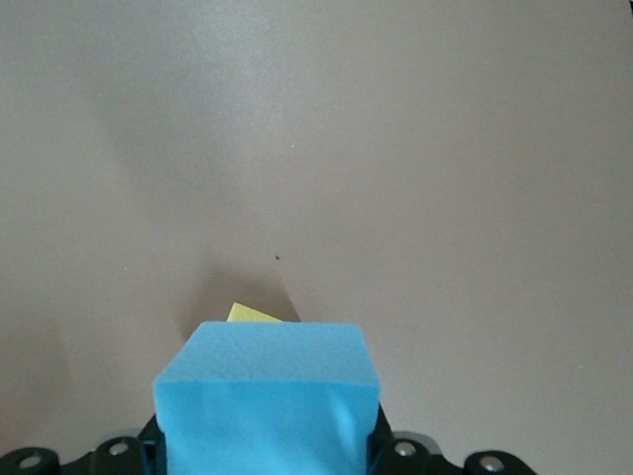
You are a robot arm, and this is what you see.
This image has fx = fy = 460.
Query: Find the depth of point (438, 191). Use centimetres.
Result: Point (438, 191) sits about 36.8 centimetres away.
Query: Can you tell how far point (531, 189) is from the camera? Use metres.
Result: Roughly 0.379 metres from the viewpoint.
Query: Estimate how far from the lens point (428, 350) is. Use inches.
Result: Point (428, 350) sits about 14.9 inches away.
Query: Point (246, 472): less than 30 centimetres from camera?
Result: yes
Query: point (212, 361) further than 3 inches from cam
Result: yes
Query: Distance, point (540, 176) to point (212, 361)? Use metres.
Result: It comes to 0.338 metres.
